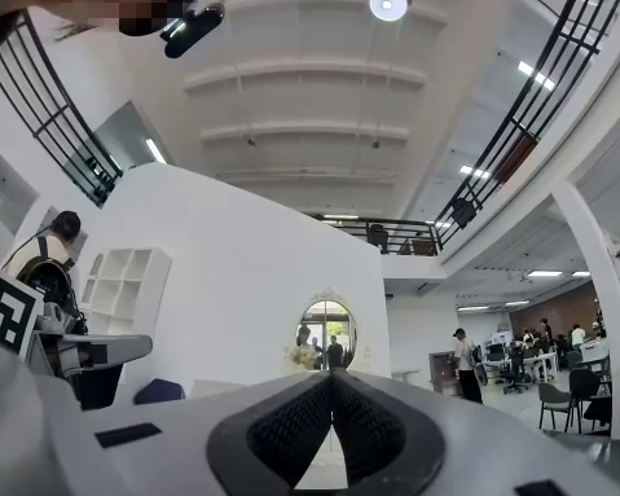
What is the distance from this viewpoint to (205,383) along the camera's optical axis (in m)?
1.125

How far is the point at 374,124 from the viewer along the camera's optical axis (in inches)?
172.67

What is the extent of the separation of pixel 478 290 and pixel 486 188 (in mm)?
3011

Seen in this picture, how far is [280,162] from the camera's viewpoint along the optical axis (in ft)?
17.552

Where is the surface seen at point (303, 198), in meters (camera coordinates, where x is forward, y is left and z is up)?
(6.236, 0.216, 1.570)

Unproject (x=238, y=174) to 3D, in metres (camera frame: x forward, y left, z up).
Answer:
(5.523, 2.072, 2.161)

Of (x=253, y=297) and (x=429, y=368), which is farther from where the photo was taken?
(x=429, y=368)

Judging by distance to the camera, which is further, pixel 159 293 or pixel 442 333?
pixel 442 333

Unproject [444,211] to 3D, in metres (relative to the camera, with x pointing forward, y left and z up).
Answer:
(3.409, -2.671, 0.799)

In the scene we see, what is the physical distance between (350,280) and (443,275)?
256.3 centimetres

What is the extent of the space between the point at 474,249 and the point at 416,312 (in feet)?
7.101

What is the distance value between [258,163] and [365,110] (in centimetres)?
311.4

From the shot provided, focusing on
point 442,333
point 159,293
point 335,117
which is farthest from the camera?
point 335,117

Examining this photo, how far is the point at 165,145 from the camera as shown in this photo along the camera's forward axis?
3830mm

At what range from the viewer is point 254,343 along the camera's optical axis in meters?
1.277

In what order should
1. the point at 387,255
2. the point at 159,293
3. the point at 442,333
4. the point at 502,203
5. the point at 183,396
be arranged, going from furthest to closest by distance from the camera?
the point at 442,333 → the point at 387,255 → the point at 502,203 → the point at 159,293 → the point at 183,396

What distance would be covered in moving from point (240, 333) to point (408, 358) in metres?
3.734

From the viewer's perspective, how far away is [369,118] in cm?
426.4

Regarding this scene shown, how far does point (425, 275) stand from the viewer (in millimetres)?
3018

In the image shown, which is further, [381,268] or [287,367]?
[381,268]

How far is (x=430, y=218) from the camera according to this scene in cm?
546.9

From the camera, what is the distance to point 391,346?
356.0 centimetres

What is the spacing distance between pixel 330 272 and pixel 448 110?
402.9cm
